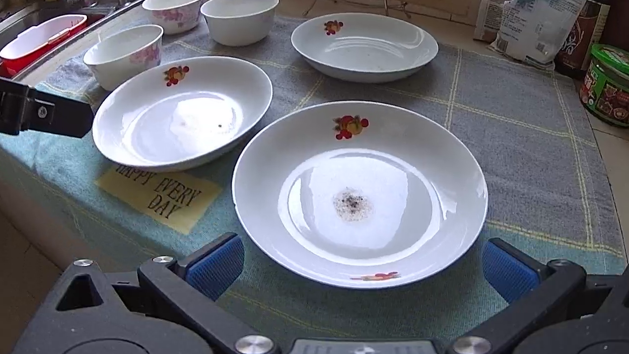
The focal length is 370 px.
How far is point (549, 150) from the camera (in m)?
0.349
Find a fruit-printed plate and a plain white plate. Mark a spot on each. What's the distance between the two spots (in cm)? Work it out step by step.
Fruit-printed plate: pixel (353, 194), depth: about 28.0 cm
Plain white plate: pixel (176, 115), depth: about 34.1 cm
Difference in the image plane: about 19.4 cm
Depth difference = 34.1 - 28.0 = 6.1 cm
Distance = sqrt(difference in the image plane^2 + depth difference^2) = sqrt(19.4^2 + 6.1^2) = 20.3 cm
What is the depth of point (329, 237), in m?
0.248
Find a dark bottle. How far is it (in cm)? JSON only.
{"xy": [574, 55], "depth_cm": 47.0}
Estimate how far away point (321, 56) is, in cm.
45.2
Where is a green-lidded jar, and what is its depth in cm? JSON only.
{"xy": [620, 82], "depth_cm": 37.0}
